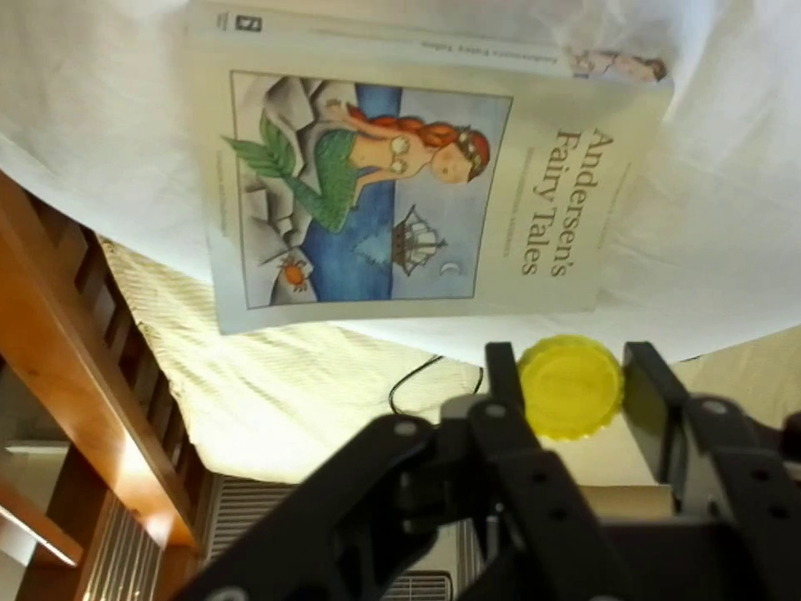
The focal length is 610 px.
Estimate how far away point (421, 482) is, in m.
0.12
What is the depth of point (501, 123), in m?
0.27
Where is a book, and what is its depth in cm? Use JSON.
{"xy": [543, 293], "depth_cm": 33.5}
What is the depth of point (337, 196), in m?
0.27
